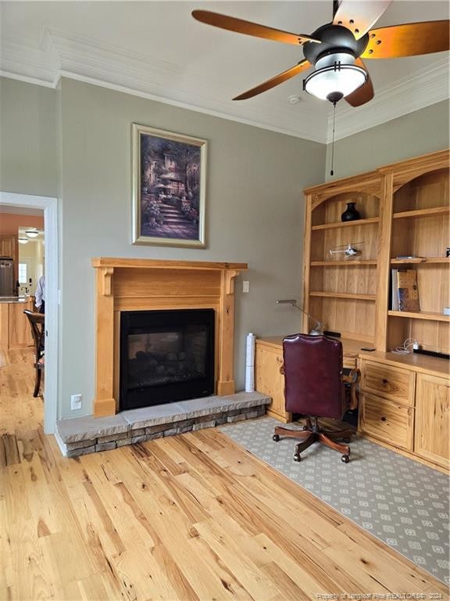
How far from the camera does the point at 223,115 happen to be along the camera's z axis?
12.7ft

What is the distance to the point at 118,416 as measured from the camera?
330 centimetres

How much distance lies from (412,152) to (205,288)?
235cm

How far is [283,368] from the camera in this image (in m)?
3.16

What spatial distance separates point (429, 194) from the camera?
11.5 feet

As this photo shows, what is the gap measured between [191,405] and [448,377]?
6.98 ft

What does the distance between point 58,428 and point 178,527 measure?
1384mm

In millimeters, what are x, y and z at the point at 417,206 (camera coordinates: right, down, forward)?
(1795, -878, 3602)

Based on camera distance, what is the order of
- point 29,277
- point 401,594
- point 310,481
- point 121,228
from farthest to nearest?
point 29,277 > point 121,228 > point 310,481 > point 401,594

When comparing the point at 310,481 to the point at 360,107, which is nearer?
the point at 310,481

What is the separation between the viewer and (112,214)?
3361 millimetres

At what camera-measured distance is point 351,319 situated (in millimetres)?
4246

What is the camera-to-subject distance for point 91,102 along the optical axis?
3223 mm

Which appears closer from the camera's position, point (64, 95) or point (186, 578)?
point (186, 578)

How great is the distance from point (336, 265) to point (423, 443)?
6.75 feet

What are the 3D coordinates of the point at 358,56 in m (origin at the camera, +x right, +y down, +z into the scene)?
(0.69, -1.26, 2.00)

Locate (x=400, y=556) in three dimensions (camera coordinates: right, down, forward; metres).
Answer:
(0.91, 1.32, 2.00)

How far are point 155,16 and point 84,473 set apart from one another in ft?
10.7

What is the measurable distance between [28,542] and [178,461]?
1.15 meters

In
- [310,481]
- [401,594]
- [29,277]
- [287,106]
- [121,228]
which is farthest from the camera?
[29,277]

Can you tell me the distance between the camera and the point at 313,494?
2.53 meters

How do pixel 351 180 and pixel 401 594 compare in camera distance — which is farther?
pixel 351 180

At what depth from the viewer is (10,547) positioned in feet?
6.55
